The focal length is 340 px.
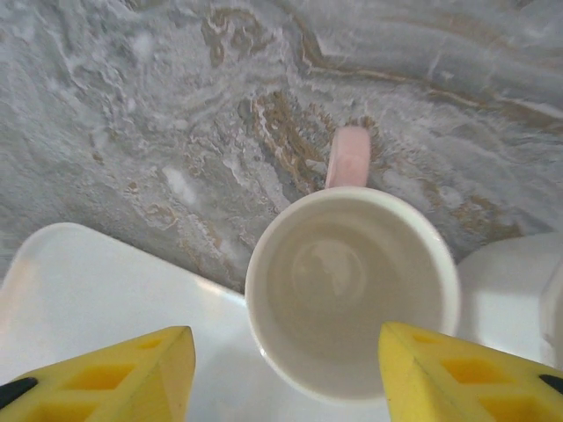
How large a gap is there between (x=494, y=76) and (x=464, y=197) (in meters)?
0.09

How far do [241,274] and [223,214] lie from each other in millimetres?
43

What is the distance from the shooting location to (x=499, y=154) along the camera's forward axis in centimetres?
23.6

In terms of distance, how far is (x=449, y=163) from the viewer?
237 mm

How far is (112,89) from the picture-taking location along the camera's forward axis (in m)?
0.25

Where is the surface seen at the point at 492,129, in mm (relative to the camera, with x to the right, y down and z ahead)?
(147, -57, 239)

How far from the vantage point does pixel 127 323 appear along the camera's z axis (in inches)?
9.00

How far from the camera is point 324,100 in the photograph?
9.65 inches

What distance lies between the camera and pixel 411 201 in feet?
0.77

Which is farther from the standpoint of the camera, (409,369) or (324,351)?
(324,351)

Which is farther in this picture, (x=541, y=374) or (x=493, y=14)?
(x=493, y=14)

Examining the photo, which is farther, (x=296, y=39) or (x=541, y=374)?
(x=296, y=39)

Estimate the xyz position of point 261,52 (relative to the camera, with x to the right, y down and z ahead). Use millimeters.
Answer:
(-15, -117, 251)

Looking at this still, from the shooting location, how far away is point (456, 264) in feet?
0.75

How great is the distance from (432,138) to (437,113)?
0.061 ft

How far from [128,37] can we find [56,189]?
0.12 meters

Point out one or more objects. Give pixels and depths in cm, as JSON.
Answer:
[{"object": "pink mug", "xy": [352, 281], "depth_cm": 23.0}]

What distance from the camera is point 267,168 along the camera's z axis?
0.24 m
